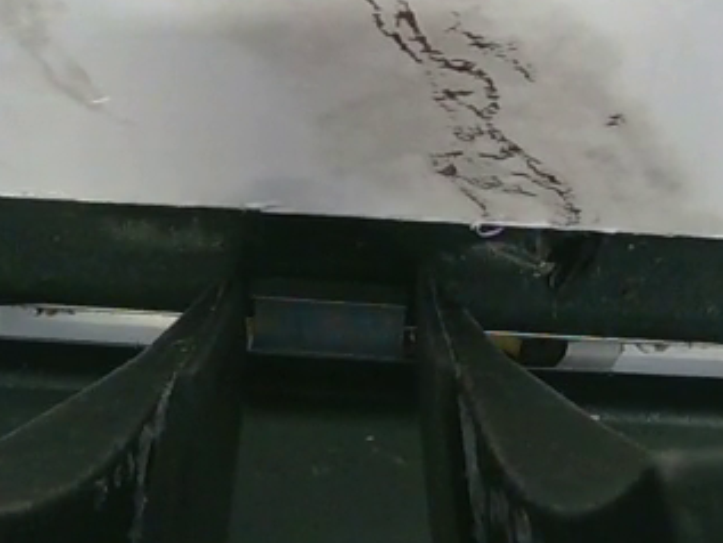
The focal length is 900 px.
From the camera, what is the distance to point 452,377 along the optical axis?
0.352 feet

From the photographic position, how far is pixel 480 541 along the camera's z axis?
0.09 m

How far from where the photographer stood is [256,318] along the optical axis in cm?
15.1

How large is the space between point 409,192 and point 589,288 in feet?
0.14

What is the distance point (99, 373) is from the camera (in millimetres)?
149

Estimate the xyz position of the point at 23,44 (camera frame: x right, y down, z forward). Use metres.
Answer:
(-0.042, -0.028, 0.110)

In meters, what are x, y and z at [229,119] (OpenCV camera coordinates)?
(-0.017, -0.020, 0.115)

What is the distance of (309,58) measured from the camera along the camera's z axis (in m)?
0.11

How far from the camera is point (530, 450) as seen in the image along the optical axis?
8.3cm

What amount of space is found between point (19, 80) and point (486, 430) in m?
0.07

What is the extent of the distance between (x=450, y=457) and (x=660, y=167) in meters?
0.05

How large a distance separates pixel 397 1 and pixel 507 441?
0.171ft

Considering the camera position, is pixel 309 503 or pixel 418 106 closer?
pixel 418 106

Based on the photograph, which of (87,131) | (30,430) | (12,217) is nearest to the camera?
(30,430)

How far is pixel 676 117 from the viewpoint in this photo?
112mm

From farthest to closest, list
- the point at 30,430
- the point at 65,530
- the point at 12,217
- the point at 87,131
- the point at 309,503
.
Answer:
the point at 309,503
the point at 12,217
the point at 87,131
the point at 30,430
the point at 65,530

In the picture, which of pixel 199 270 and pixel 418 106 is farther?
pixel 199 270

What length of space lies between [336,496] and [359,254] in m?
0.05

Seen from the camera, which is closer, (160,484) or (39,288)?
(160,484)

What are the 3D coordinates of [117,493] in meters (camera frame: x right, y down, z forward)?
(-0.021, 0.019, 0.080)

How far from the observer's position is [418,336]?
0.481ft

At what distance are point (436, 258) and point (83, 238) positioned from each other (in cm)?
5.8

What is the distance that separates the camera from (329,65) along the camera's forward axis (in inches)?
4.31
